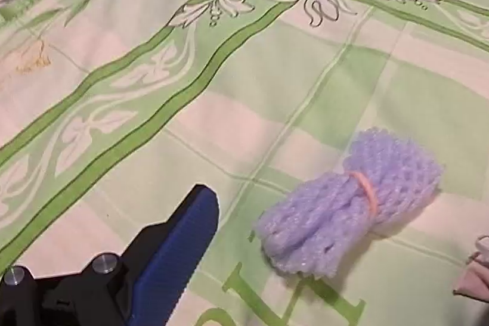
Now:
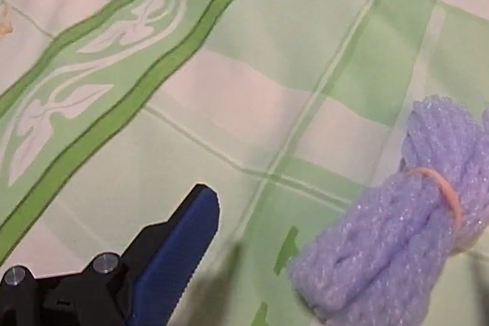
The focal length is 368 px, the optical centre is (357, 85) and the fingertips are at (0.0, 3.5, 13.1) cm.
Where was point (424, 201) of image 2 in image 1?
[347, 189]
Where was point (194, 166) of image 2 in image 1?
[197, 172]
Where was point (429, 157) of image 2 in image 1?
[359, 166]
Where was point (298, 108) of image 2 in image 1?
[274, 134]
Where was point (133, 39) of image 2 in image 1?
[153, 79]
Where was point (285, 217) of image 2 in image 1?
[259, 206]
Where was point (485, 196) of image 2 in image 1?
[398, 195]
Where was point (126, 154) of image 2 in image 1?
[148, 160]
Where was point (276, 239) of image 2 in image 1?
[251, 220]
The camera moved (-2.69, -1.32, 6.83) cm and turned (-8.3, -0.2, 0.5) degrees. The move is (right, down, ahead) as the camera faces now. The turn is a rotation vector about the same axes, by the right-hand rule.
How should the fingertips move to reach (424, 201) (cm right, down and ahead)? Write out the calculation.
Same point in image 1: (347, 189)
Lens distortion: small
With the camera's turn undone = (347, 189) rotated by (8.3, 0.2, -0.5) degrees = (349, 133)
Disparity in x = 349 - 424 = -75 px
Pixels from centre = 349 - 357 = -8 px
Depth = (focal length * move right - pixels from centre * move ahead) / disparity = (368 * (-2.69) - (-8) * 6.83) / (-75) = (-989.92 - (-54.64)) / (-75) = -935.28 / (-75) = 12.5 cm
Right of the camera: about 2.4 cm
Down from the camera: about 4.1 cm
From the fingertips = (right, down, depth) - fingertips = (2.4, 4.1, 12.5) - (0.0, 3.5, 13.1) = (2.4, 0.6, -0.6) cm
If I closed now, would that point be between the fingertips? maybe
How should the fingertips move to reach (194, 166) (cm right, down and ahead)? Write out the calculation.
Same point in image 1: (197, 172)
Lens distortion: noticeable, but triangulation still works here
With the camera's turn undone = (197, 172) rotated by (8.3, 0.2, -0.5) degrees = (203, 118)
Disparity in y = 118 - 166 = -48 px
Pixels from centre = 118 - 85 = 33 px
Depth = (focal length * move down - pixels from centre * move ahead) / disparity = (368 * (-1.32) - 33 * 6.83) / (-48) = (-485.76 - 225.39) / (-48) = -711.15 / (-48) = 14.8 cm
Right of the camera: about -7.2 cm
Down from the camera: about 3.6 cm
From the fingertips = (right, down, depth) - fingertips = (-7.2, 3.6, 14.8) - (0.0, 3.5, 13.1) = (-7.2, 0.1, 1.7) cm
If I closed now, would that point be between the fingertips? no
